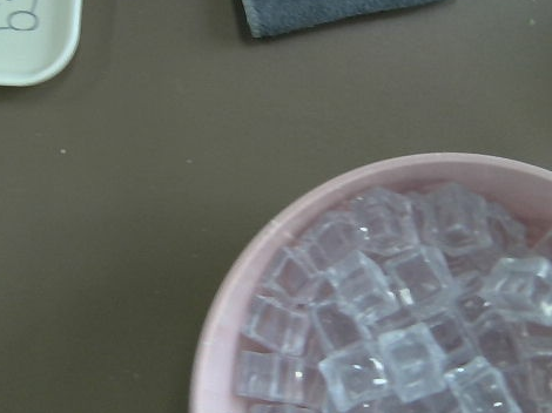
Quick check: the ice seen at x=411, y=352 wider than 4 centimetres? -> nope
